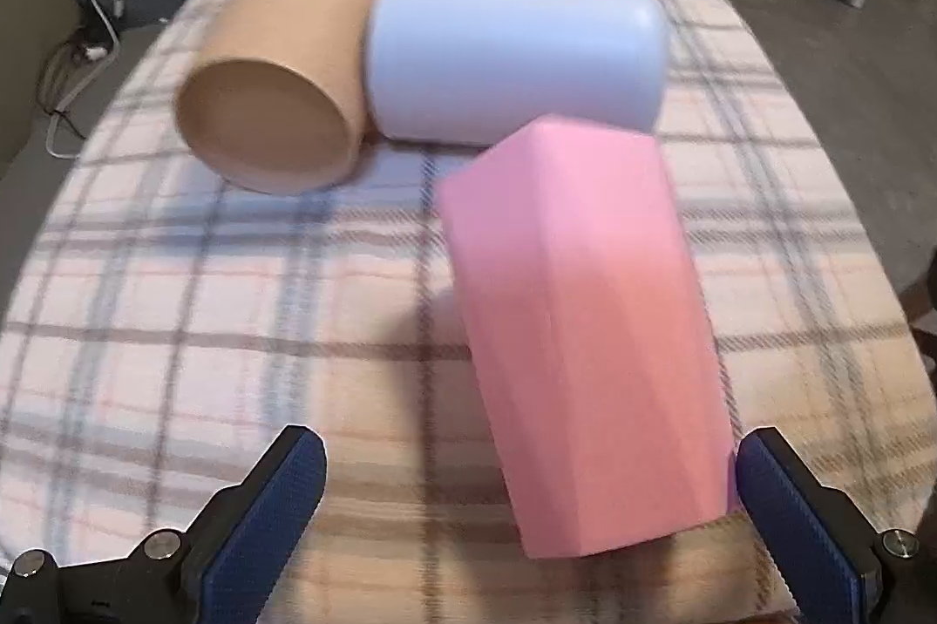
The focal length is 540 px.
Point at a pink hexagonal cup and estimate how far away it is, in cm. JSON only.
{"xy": [577, 290], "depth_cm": 10.6}
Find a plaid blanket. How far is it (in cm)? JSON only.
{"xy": [185, 314], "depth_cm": 16.9}
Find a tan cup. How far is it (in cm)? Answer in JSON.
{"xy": [272, 102], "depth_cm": 15.9}
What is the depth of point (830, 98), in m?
1.10
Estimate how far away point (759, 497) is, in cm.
9.7
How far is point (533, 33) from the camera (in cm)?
16.5
